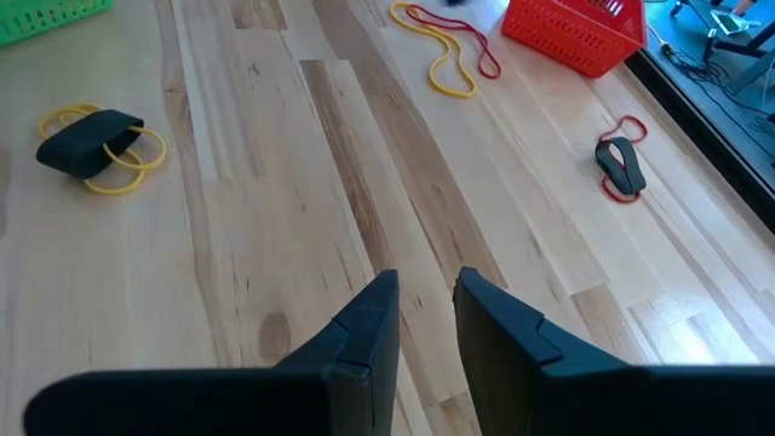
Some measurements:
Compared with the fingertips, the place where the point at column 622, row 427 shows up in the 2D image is lower.
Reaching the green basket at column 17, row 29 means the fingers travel 25.4 centimeters left, 8.1 centimeters up and 18.1 centimeters forward.
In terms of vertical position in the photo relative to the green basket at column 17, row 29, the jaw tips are further down.
